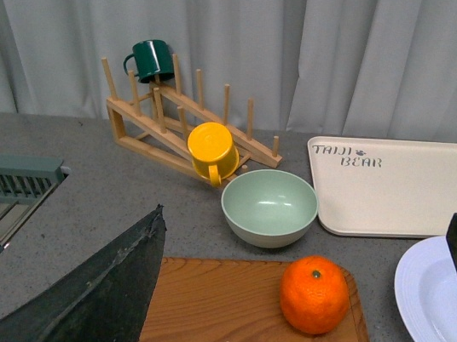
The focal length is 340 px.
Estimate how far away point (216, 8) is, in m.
0.627
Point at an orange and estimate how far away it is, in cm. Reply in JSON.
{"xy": [315, 294], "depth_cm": 33.6}
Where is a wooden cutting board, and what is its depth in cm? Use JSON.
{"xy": [222, 310], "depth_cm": 38.4}
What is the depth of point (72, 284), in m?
0.068
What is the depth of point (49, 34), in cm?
66.0
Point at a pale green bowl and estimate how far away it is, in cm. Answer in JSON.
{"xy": [270, 205], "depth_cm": 53.0}
